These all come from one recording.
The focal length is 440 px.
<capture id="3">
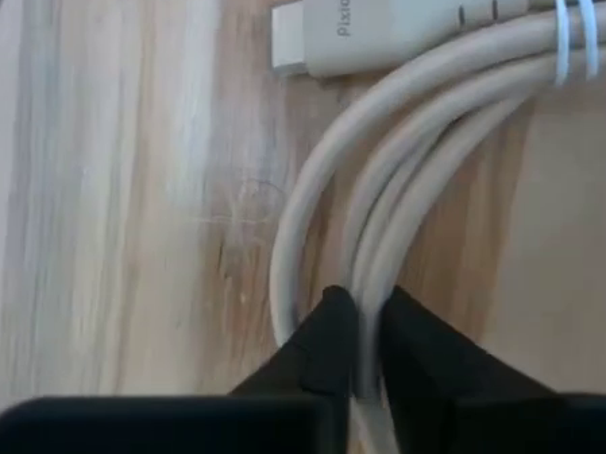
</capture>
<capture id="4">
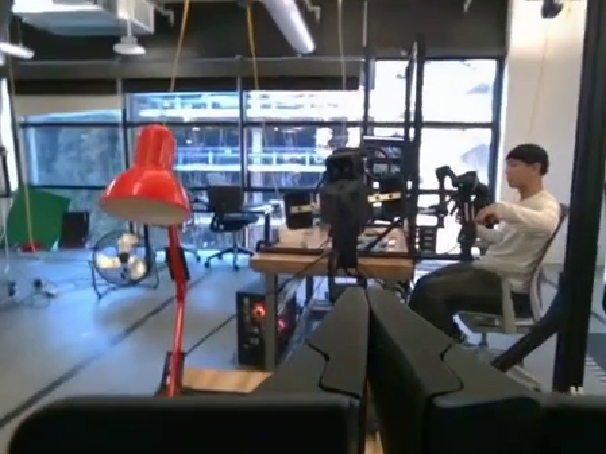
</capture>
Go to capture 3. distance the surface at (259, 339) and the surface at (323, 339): 3.5 centimeters
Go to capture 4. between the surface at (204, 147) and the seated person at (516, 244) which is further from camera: the surface at (204, 147)
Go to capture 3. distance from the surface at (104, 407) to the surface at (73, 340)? 9.0 centimeters
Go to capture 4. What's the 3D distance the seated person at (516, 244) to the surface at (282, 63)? 380.6 centimeters
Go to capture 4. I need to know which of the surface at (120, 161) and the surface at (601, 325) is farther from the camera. the surface at (120, 161)
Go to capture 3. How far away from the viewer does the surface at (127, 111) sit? 10.3 centimeters
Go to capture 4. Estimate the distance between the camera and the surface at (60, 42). 541.8 centimeters
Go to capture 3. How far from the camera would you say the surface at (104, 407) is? 3.5 centimeters
